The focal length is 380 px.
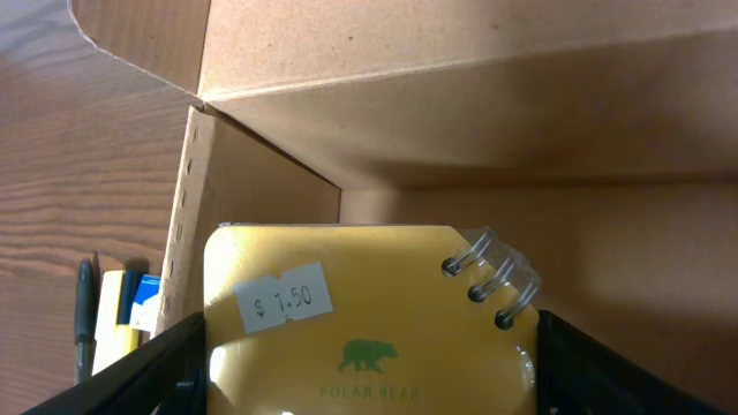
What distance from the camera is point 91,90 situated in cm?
31.2

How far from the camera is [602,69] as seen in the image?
8.6 centimetres

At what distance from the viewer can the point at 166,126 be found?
10.47 inches

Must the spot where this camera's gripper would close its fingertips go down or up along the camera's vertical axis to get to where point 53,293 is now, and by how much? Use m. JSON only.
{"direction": "down", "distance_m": 0.029}

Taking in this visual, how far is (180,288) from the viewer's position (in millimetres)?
108

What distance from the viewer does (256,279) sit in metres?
0.09

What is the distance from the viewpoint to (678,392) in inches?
2.17

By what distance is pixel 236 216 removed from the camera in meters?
0.13

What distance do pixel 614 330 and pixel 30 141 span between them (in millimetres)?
447

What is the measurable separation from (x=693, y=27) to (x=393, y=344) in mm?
87

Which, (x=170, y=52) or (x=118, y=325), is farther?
(x=118, y=325)

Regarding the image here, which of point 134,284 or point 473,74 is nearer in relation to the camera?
point 473,74

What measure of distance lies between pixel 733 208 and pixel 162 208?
0.968 ft

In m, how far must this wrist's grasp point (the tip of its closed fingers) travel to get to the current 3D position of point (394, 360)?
0.01

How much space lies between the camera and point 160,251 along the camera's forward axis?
0.789 ft

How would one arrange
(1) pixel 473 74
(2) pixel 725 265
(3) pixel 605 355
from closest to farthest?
(3) pixel 605 355 → (1) pixel 473 74 → (2) pixel 725 265

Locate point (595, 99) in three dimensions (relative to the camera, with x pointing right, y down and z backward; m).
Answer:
(0.061, -0.028, -0.098)

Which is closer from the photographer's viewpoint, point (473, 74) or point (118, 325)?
point (473, 74)

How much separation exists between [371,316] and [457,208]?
0.10 meters

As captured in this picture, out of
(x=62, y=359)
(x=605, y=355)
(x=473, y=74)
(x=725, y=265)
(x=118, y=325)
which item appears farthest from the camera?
(x=62, y=359)

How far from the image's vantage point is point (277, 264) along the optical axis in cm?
8.6

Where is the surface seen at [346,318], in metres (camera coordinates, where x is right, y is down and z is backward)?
(-0.004, 0.025, -0.083)

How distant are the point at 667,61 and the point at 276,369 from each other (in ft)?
0.36

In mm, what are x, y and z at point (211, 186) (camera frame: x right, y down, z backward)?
(-49, -6, -119)

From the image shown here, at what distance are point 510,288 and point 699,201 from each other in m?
0.12

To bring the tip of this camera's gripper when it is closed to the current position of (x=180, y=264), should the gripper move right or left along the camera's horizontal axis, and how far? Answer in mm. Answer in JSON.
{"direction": "left", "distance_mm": 54}

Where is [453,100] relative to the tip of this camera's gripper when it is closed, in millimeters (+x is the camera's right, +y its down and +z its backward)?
(25, -64, -10)
